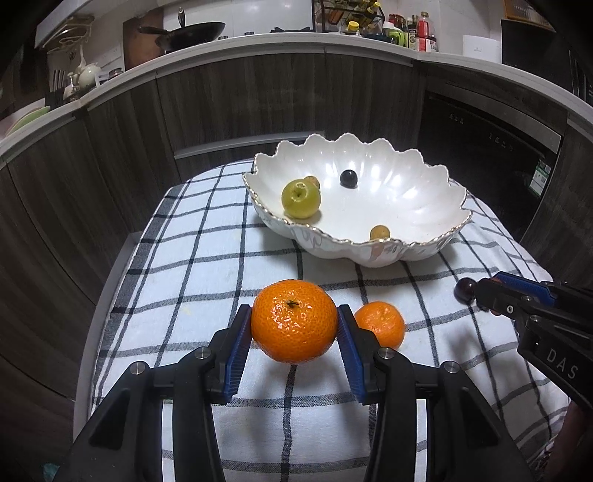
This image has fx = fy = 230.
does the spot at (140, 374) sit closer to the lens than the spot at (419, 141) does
Yep.
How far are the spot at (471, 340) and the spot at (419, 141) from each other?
35.2 in.
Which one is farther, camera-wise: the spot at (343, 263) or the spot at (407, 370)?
The spot at (343, 263).
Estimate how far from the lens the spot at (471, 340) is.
6.2 in.
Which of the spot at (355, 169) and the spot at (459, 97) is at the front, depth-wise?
The spot at (355, 169).
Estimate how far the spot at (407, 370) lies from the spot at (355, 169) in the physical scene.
13.9 in.
